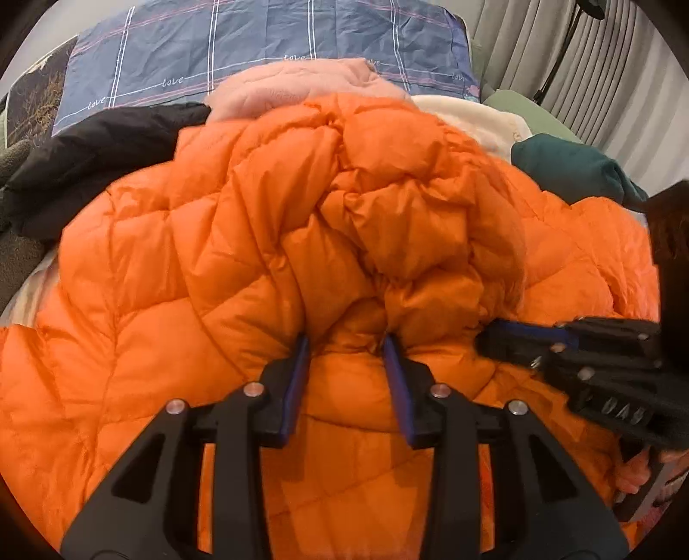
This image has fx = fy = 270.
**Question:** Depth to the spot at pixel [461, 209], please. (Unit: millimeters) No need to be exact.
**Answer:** 101

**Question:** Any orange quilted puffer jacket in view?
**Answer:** yes

